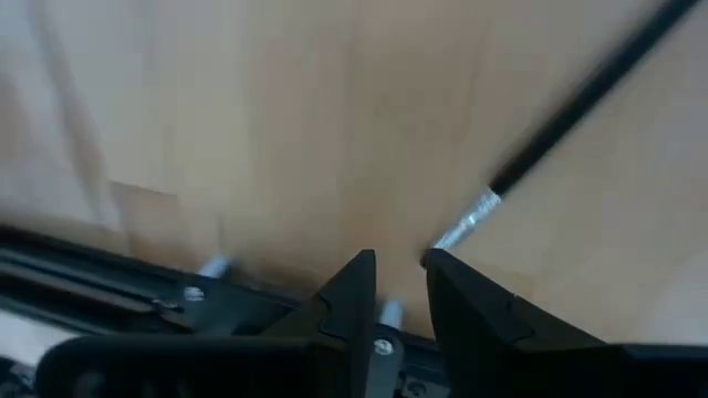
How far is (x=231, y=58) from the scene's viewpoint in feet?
0.49

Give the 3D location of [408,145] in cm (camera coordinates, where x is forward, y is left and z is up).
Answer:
(14.8, -2.1, 2.4)

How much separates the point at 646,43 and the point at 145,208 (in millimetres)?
239

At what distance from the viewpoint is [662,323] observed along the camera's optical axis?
15.9 centimetres

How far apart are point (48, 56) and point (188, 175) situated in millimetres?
85

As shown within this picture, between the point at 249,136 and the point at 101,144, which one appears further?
the point at 101,144

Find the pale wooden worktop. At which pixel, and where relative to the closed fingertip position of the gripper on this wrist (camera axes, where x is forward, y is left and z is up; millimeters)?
(221, 111), offset (53, 72, 61)

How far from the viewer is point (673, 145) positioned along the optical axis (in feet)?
0.41

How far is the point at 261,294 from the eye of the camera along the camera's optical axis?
0.620 ft

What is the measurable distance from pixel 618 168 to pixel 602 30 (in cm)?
5.0

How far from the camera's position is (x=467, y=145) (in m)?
0.14

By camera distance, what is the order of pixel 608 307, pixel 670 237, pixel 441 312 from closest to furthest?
pixel 441 312 < pixel 670 237 < pixel 608 307

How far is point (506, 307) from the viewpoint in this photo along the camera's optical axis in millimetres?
67

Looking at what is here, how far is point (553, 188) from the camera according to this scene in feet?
0.46

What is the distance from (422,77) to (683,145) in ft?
0.31

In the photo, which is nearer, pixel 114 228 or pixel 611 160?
pixel 611 160

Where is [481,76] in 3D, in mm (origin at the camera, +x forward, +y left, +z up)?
(129, -45, 45)

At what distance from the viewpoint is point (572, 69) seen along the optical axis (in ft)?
0.40
